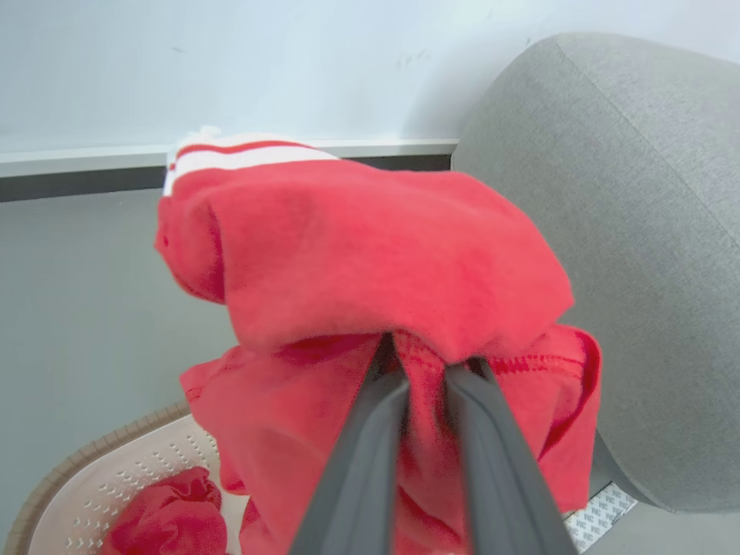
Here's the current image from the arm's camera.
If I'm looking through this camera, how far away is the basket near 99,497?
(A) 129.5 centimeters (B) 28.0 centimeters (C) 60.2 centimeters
B
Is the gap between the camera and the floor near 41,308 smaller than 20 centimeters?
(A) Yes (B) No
B
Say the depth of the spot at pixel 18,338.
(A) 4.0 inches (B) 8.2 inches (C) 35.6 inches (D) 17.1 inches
D
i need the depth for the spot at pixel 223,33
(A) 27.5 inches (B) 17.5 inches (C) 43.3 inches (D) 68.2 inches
B
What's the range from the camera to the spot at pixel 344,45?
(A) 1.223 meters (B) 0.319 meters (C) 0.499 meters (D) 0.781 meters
C
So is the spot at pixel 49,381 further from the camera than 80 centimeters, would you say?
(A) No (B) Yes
A
